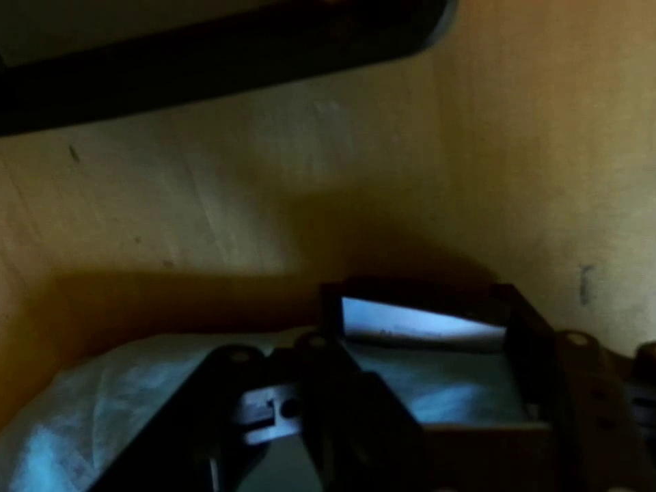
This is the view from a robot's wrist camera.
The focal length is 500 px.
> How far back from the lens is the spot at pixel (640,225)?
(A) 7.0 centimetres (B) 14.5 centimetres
(B)
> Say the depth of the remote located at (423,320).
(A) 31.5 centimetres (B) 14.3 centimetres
(B)
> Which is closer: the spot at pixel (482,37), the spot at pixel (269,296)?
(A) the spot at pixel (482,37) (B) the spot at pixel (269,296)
(A)
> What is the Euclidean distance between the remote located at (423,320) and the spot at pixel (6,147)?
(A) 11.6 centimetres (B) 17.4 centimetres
(B)
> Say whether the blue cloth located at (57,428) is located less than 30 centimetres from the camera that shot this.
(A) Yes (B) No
(A)
